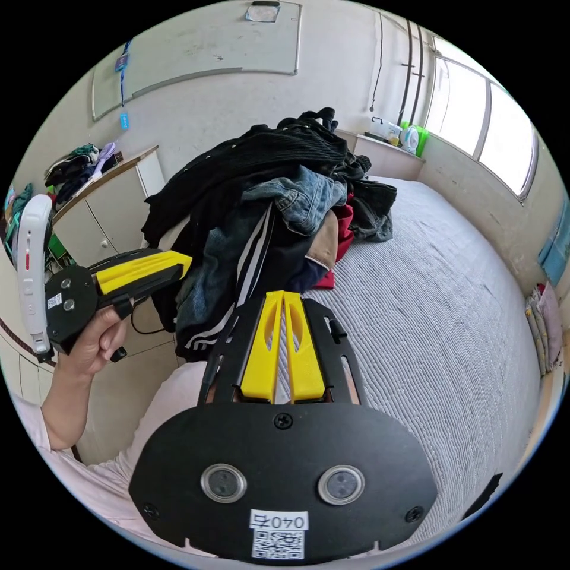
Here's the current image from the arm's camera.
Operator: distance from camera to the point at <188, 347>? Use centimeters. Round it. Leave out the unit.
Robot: 38
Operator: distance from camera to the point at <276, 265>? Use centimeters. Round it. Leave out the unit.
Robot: 35
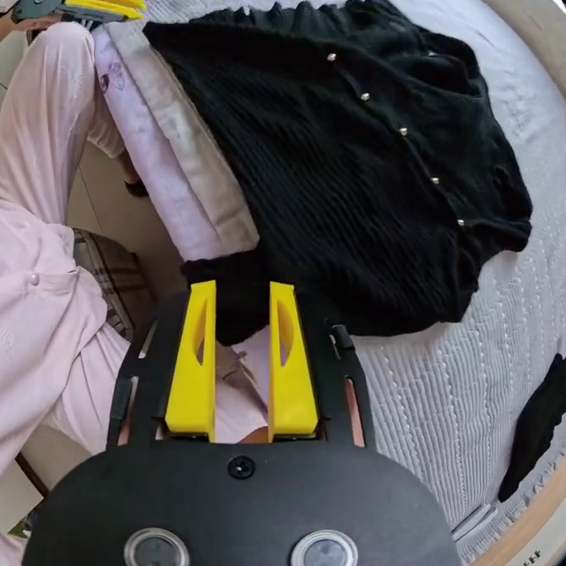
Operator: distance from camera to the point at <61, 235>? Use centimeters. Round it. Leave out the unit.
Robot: 25
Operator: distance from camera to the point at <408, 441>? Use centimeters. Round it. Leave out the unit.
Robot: 22
